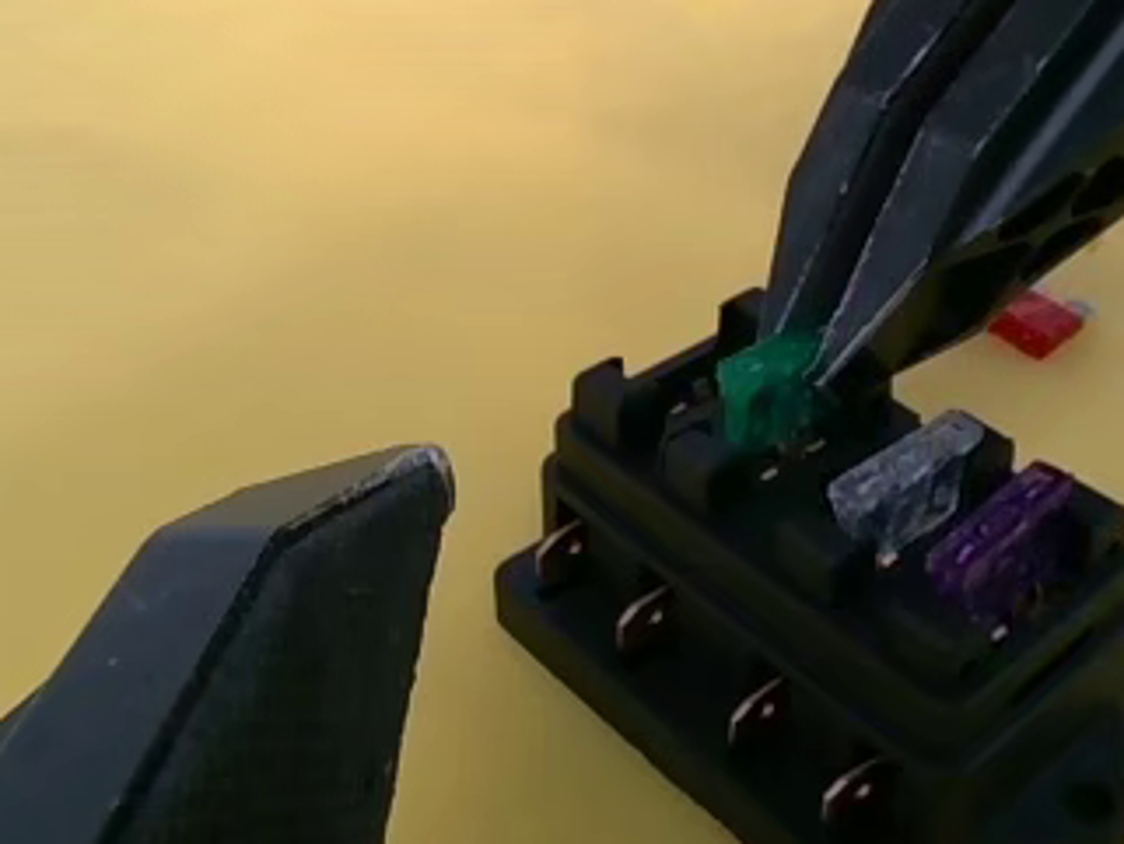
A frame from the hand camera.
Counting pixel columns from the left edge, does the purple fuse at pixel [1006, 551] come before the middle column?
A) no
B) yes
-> A) no
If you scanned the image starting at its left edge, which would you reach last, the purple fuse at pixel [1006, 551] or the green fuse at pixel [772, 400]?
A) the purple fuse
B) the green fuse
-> A) the purple fuse
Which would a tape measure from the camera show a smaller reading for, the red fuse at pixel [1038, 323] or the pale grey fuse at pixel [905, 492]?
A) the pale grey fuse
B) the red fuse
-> A) the pale grey fuse
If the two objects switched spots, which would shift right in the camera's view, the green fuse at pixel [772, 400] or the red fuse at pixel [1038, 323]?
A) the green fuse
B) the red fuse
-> A) the green fuse
